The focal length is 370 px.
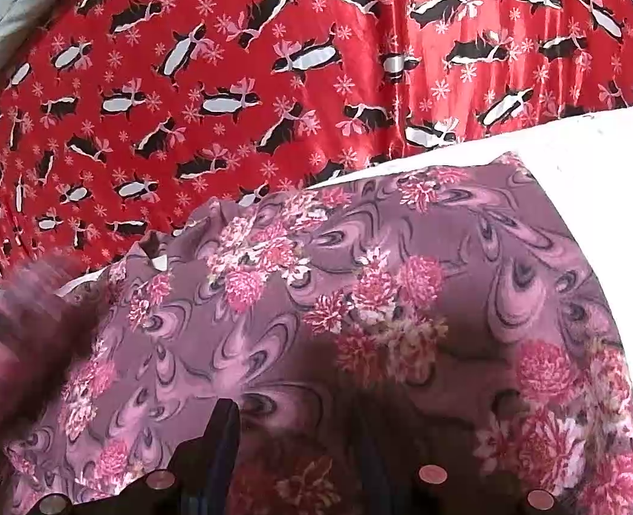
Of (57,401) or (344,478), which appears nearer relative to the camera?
(344,478)

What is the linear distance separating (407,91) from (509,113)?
0.093 metres

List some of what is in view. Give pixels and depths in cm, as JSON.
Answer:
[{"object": "red penguin blanket", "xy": [314, 37], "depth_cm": 26.2}, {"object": "purple floral garment", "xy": [375, 321], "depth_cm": 13.4}]

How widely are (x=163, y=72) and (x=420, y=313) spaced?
29.8 centimetres

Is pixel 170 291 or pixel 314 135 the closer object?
pixel 170 291

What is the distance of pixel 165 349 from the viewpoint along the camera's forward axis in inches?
6.82

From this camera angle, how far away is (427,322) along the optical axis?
0.404 ft

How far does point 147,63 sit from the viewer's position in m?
0.278

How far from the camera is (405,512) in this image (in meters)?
0.062

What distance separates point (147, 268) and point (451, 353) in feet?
0.668

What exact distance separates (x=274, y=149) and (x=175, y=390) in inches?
9.45

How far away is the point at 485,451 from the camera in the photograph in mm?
82

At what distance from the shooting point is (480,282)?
0.124m

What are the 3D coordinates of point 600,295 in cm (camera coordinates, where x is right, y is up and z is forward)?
(9.3, -0.8, 9.5)

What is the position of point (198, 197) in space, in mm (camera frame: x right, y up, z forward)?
(-121, 64, 368)

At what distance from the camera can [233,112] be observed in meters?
0.308

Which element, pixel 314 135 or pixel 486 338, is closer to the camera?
pixel 486 338

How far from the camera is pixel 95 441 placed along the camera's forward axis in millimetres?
143
